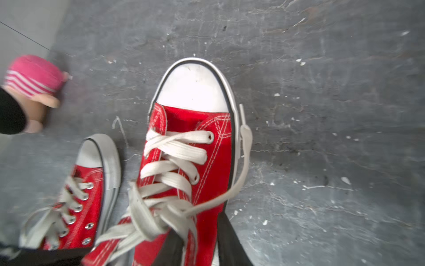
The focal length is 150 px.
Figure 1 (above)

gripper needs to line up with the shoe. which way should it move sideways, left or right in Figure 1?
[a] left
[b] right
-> a
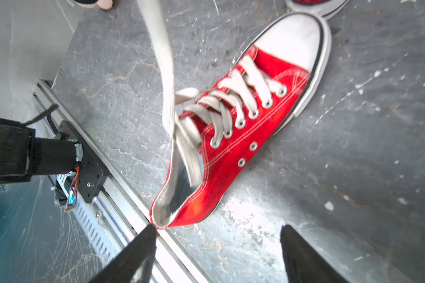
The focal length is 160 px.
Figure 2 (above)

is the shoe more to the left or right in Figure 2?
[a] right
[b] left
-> a
